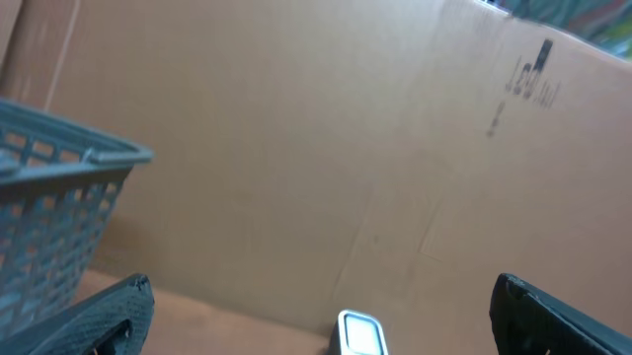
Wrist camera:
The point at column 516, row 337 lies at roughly 7.9 cm from the camera.
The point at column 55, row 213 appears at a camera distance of 27.4 cm.
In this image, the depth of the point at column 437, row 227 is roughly 68.5 cm.
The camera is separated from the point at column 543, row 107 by 67.9 cm.
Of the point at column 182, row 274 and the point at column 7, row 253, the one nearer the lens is the point at column 7, row 253.
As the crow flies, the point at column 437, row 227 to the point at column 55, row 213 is 63.9 cm.
